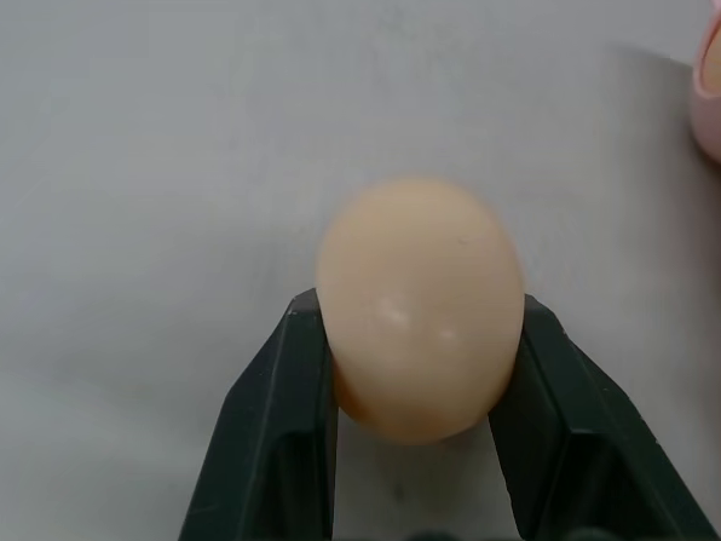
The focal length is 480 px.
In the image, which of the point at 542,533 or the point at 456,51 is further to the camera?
the point at 456,51

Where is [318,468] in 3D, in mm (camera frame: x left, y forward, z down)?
(5, 62, 26)

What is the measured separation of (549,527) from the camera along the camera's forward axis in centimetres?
6.6

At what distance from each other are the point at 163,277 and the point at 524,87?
0.378 ft

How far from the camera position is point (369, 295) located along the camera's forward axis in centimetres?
7.1

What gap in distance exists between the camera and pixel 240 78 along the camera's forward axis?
0.433 ft

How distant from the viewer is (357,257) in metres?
0.075

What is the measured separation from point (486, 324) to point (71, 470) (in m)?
0.076

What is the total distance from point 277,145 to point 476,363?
8.2 centimetres

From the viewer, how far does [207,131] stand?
122mm

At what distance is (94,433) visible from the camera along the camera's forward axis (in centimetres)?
8.6

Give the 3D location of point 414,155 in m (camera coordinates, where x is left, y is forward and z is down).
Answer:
(-0.015, 0.129, -0.031)

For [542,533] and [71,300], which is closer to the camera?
[542,533]

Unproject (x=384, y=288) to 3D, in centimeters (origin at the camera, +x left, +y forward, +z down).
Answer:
(-0.4, 7.1, 0.3)

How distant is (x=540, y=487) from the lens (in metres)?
0.065

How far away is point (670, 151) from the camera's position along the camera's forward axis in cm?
13.5

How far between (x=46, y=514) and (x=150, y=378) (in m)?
0.027

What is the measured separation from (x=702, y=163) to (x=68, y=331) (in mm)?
167

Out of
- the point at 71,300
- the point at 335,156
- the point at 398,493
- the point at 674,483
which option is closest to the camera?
the point at 674,483

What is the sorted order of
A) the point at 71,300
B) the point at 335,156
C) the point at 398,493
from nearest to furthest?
the point at 398,493 < the point at 71,300 < the point at 335,156

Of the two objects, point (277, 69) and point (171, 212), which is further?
point (277, 69)

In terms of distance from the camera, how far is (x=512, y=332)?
72 mm

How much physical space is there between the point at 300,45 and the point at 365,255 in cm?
9.4
